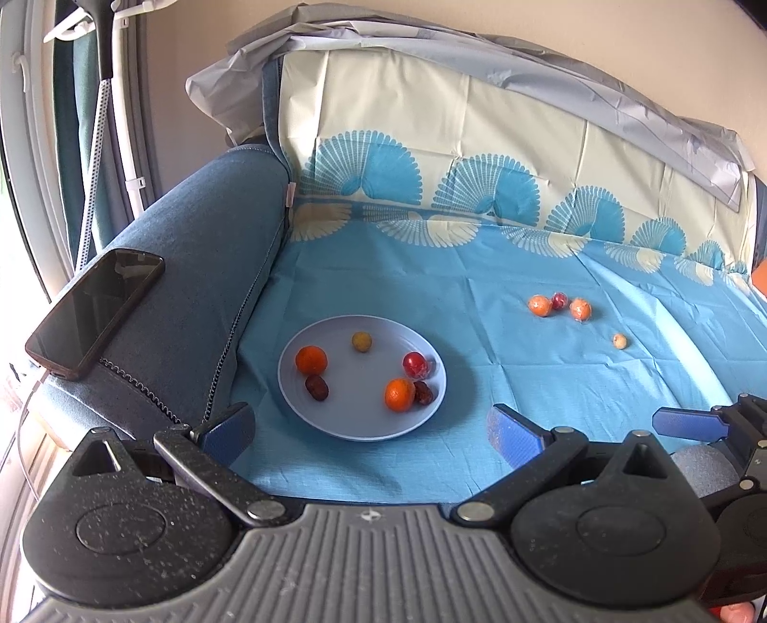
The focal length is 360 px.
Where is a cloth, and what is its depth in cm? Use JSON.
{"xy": [528, 384], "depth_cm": 44.7}
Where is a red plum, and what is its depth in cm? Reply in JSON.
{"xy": [415, 364], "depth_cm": 42.6}
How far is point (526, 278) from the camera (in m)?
0.653
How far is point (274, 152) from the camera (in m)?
0.689
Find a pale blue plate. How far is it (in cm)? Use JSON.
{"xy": [297, 403], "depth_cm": 37.5}
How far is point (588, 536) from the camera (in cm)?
4.7
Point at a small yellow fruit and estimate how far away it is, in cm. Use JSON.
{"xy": [361, 341], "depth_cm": 46.1}
